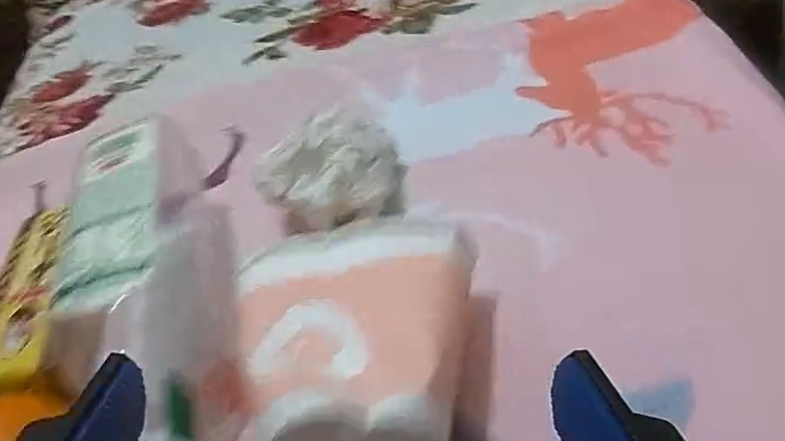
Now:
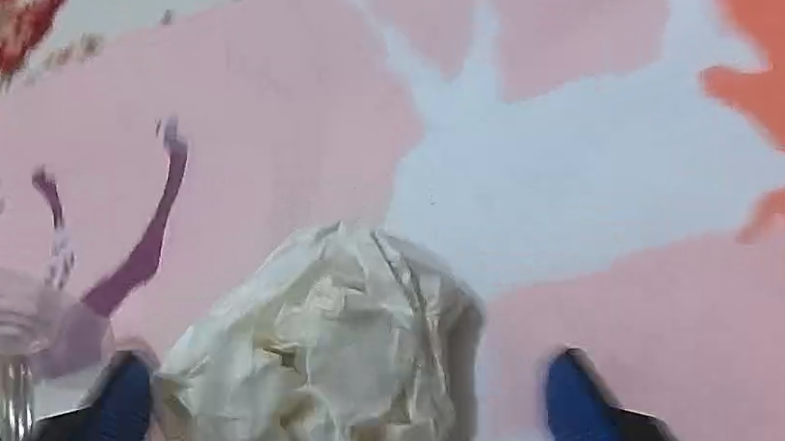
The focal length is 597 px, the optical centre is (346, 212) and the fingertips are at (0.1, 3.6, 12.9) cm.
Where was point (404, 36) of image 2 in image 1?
[369, 85]
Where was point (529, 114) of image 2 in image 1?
[431, 107]
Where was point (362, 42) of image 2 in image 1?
[347, 88]
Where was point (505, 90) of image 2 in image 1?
[420, 101]
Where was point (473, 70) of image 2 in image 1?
[404, 96]
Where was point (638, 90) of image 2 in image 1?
[483, 95]
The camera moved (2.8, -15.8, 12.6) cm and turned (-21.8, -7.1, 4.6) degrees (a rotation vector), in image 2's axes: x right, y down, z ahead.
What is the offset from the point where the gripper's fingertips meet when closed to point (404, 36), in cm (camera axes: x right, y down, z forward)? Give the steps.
Match in image 1: (369, 85)
Lens distortion: small
With the camera's turn undone = (369, 85) rotated by (21.8, 7.1, -4.6) degrees = (433, -197)
Disparity in y = -197 - 36 = -233 px
Pixels from centre = -197 - 212 = -409 px
Depth = (focal length * move down - pixels from centre * move ahead) / disparity = (597 * (-15.8) - (-409) * 12.6) / (-233) = (-9432.6 - (-5153.4)) / (-233) = -4279.2 / (-233) = 18.4 cm
Right of the camera ≈ 1.8 cm
Down from the camera ≈ -5.6 cm
Offset = (right, down, depth) - fingertips = (1.8, -5.6, 18.4) - (0.1, 3.6, 12.9) = (1.7, -9.2, 5.5) cm
Is that point where the fingertips would close? no
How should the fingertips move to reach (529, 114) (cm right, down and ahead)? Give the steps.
Match in image 1: (431, 107)
Lens distortion: small
With the camera's turn undone = (431, 107) rotated by (21.8, 7.1, -4.6) degrees = (509, -177)
Disparity in y = -177 - 114 = -291 px
Pixels from centre = -177 - 212 = -389 px
Depth = (focal length * move down - pixels from centre * move ahead) / disparity = (597 * (-15.8) - (-389) * 12.6) / (-291) = (-9432.6 - (-4901.4)) / (-291) = -4531.2 / (-291) = 15.6 cm
Right of the camera ≈ 5.0 cm
Down from the camera ≈ -2.7 cm
Offset = (right, down, depth) - fingertips = (5.0, -2.7, 15.6) - (0.1, 3.6, 12.9) = (4.9, -6.3, 2.7) cm
Is that point where the fingertips would close? no
